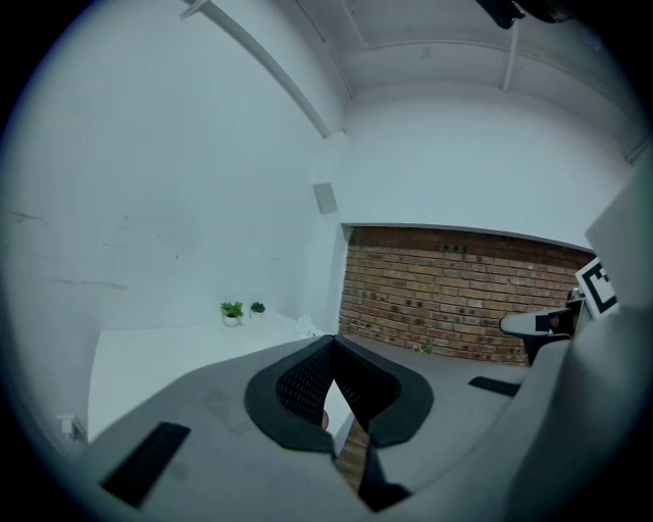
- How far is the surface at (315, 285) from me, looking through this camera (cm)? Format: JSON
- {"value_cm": 104.2}
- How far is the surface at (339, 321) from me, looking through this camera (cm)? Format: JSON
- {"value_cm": 113.4}
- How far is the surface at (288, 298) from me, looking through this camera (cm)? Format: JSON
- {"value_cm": 89.0}
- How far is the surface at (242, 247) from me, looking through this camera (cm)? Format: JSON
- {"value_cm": 60.6}
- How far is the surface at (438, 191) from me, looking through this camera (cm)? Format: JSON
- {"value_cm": 78.0}
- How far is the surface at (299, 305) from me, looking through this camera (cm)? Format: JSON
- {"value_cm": 99.0}
